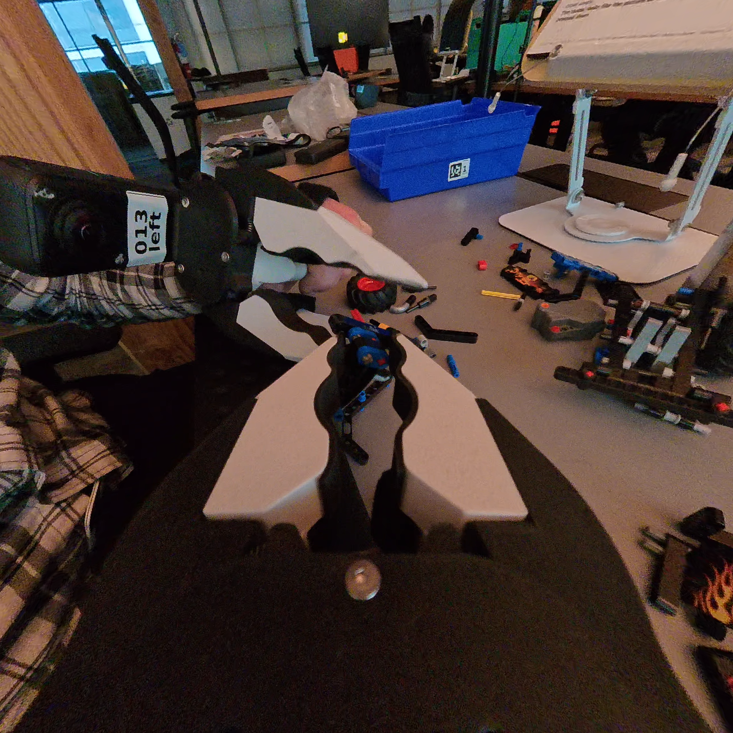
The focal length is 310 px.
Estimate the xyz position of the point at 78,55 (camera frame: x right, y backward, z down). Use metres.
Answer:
(-3.799, -4.056, -4.101)

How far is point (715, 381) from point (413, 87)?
113.70 inches

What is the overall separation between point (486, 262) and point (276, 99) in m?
1.776

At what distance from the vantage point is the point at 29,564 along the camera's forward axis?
0.668 feet

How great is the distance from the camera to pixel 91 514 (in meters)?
0.255

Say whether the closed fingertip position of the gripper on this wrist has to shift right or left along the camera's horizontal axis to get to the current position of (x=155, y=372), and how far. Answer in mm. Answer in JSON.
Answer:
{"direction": "left", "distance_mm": 304}

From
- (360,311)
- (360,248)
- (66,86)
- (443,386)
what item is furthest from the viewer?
(66,86)

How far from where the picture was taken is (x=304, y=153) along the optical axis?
2.166 ft

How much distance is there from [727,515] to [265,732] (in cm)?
26.3

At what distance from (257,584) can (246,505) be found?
0.018m

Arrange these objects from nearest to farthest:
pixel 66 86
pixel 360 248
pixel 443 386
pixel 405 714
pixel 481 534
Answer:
pixel 405 714
pixel 481 534
pixel 443 386
pixel 360 248
pixel 66 86

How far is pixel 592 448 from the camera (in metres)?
0.211

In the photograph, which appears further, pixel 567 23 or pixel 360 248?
pixel 567 23

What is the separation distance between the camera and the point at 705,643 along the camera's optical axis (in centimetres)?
14.2

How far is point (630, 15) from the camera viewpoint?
0.961 ft

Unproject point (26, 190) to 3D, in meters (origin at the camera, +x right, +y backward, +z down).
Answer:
(-0.127, -0.115, -0.066)

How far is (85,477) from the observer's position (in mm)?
255

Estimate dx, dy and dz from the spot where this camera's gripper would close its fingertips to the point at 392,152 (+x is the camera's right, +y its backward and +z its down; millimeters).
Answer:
(42, -345, -332)

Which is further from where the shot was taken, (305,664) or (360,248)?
(360,248)

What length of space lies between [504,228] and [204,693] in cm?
52.1

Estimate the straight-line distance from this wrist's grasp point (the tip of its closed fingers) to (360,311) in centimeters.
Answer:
19.0

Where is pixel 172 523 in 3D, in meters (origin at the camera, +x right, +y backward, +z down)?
(-0.038, -0.061, 0.031)

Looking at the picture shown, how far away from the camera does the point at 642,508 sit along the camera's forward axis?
0.599 ft

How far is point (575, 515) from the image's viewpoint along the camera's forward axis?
0.207 feet

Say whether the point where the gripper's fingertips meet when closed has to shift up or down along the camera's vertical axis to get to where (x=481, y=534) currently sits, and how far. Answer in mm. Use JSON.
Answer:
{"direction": "down", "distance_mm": 48}

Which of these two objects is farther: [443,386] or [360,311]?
[360,311]
